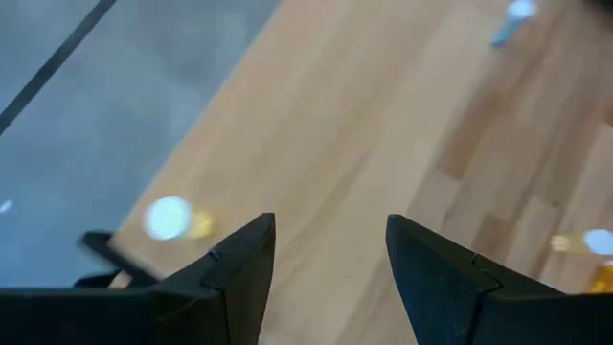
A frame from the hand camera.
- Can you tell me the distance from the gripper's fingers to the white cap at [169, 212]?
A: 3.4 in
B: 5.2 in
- B: 5.2 in
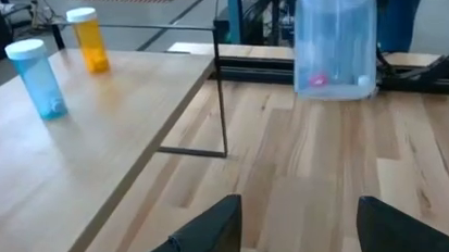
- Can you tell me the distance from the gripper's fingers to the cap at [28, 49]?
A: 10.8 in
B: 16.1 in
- A: 10.8 in
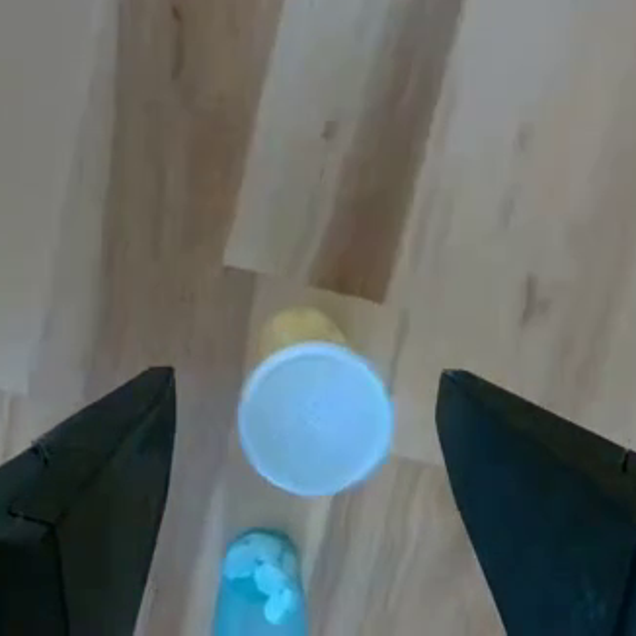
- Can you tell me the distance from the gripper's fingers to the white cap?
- 0.3 in
